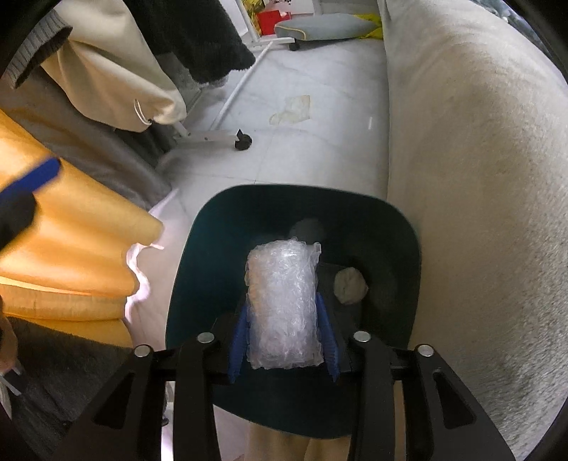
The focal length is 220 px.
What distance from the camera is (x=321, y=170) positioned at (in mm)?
523

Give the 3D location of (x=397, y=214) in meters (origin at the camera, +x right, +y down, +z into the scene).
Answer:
(0.097, -0.021, 0.166)

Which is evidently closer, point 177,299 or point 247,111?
point 177,299

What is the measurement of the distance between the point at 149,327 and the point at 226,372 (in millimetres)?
640

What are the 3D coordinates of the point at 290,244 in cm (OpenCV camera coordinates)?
(0.3, 0.3, 11.1)

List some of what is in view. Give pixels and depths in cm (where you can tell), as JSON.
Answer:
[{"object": "dark teal trash bin", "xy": [213, 270], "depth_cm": 25.8}, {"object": "orange cloth", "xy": [71, 248]}]

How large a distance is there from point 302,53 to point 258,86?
0.308m

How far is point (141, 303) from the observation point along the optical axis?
0.551 meters

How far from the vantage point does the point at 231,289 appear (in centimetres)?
30.4

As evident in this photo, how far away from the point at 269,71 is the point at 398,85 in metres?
0.603

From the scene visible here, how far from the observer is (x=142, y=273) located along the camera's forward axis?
0.574 m

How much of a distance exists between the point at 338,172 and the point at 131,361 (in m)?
0.536

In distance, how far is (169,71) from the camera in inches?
12.60

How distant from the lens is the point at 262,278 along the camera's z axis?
0.104m

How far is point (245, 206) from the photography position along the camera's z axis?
0.244 m

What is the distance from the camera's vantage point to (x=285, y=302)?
96mm

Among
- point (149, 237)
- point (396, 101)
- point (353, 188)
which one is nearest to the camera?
point (396, 101)

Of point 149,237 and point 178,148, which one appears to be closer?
point 149,237
